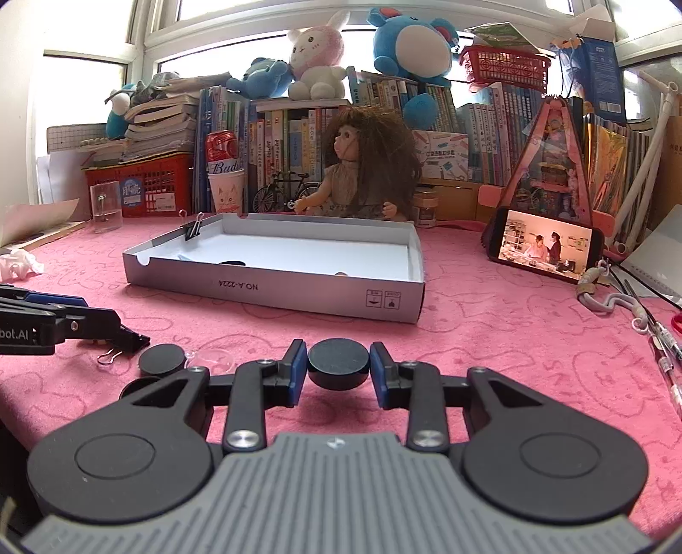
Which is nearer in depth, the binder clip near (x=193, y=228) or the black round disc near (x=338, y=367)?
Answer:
The black round disc.
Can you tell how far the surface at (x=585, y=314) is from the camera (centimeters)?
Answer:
The depth is 24.8 cm.
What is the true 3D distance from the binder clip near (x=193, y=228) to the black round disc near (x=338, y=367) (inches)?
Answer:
Estimated: 13.8 in.
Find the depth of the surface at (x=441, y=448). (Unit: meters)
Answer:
Somewhere near 0.054 m.
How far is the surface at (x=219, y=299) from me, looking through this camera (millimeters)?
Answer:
The depth is 274 mm.
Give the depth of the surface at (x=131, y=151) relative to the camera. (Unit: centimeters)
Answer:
Maybe 63.6 cm.
